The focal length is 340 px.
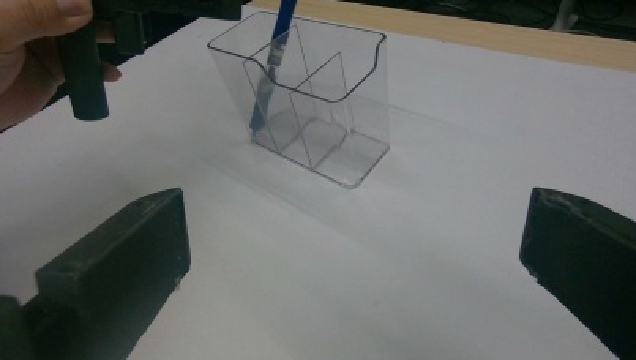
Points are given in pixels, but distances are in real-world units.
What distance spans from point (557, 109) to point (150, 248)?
330 mm

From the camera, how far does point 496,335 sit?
0.616 ft

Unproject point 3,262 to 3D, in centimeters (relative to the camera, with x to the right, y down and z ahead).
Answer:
(-26.5, 7.0, 29.1)

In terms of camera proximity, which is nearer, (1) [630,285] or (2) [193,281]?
(1) [630,285]

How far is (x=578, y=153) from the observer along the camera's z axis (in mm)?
254

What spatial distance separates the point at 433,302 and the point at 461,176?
103mm

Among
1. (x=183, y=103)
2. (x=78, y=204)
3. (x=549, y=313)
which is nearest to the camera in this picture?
(x=549, y=313)

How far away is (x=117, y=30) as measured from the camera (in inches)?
8.58

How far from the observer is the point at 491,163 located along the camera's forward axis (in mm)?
263

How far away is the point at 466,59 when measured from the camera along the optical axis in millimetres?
357

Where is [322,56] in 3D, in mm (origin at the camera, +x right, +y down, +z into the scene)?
(4, -97, 267)

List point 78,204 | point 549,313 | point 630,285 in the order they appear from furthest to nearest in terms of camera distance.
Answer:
point 78,204, point 549,313, point 630,285

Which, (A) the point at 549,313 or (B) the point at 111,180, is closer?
(A) the point at 549,313

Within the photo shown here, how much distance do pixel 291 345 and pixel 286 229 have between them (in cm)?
8.2

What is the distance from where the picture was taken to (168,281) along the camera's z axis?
0.249 ft

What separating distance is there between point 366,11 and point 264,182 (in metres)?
0.355

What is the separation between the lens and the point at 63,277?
0.054m

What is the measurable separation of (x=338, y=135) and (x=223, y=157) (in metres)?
0.144

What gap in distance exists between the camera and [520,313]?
0.193 meters

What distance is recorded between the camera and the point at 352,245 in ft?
0.790

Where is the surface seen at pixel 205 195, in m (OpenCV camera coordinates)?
(-0.098, 0.013, 0.300)

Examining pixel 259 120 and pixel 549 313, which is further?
pixel 259 120

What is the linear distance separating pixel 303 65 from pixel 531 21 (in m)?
1.685
